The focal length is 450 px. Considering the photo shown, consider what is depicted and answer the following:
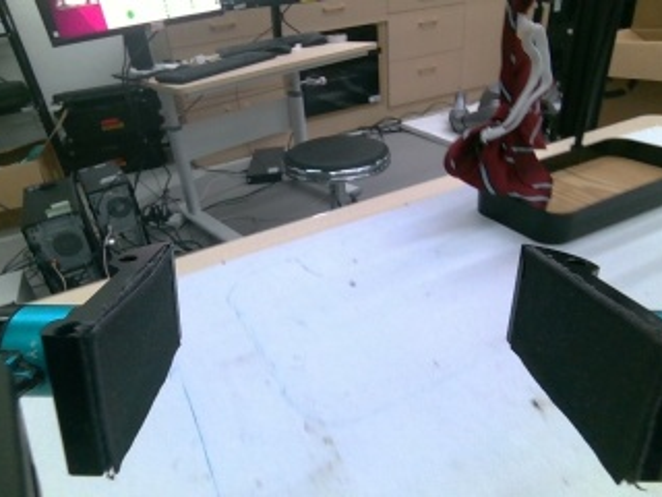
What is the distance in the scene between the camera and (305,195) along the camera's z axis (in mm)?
2145

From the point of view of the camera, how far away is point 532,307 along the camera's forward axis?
0.322 feet

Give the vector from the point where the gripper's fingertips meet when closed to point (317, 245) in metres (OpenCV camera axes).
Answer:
(-0.015, -0.010, 0.309)

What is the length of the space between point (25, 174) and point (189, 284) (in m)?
2.138

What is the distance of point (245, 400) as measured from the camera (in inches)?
10.57

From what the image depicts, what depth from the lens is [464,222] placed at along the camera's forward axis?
1.429 ft

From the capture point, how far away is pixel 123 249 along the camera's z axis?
1.595 metres

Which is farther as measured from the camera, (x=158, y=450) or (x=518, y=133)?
(x=518, y=133)

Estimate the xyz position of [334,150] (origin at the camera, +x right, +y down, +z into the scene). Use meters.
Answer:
(0.007, -0.290, 1.330)

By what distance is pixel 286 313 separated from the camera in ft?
1.106

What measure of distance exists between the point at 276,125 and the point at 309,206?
1.291 feet

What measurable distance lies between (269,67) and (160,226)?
0.897 metres

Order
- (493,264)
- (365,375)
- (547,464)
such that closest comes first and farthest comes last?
(547,464) → (365,375) → (493,264)

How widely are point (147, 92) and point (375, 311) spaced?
2.553 m

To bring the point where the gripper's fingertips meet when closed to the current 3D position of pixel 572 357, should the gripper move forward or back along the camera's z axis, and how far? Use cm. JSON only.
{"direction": "back", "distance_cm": 2.8}

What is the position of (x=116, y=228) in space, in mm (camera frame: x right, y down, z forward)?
(-769, -71, 1559)

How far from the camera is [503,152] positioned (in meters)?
0.389

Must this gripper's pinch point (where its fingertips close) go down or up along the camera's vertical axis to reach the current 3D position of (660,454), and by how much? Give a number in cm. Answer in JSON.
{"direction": "down", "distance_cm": 2.3}

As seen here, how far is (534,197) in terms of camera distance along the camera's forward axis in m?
0.400

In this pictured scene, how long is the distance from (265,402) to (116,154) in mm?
2682

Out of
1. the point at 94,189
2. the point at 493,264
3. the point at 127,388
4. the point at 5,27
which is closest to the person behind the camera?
the point at 127,388

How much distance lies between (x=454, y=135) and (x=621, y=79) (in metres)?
0.878

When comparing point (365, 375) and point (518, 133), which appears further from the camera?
point (518, 133)

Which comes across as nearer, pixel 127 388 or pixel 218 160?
pixel 127 388

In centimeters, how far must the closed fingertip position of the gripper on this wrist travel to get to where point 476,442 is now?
16.9

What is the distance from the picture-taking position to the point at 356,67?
9.341ft

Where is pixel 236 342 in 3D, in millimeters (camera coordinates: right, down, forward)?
(-67, 66, 314)
